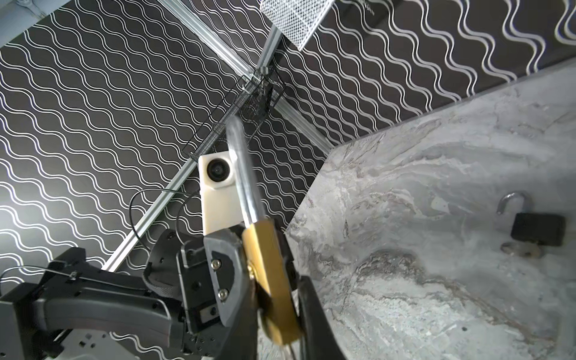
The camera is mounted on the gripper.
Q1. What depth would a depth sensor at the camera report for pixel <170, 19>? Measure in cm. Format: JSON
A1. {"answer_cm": 70.2}

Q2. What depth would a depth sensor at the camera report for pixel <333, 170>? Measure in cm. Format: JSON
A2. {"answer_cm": 68.7}

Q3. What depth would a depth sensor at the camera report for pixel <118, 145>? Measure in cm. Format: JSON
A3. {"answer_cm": 61.7}

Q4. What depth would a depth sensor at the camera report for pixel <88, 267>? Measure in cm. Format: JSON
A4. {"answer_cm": 27.6}

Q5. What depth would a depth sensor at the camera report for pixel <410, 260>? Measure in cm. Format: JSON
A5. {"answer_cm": 29.6}

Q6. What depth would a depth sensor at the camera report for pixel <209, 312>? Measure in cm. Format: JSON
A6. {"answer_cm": 17.0}

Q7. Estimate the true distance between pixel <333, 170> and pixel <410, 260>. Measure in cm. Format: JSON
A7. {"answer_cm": 41.3}

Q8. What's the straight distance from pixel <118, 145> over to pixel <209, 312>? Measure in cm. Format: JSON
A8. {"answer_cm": 65.0}

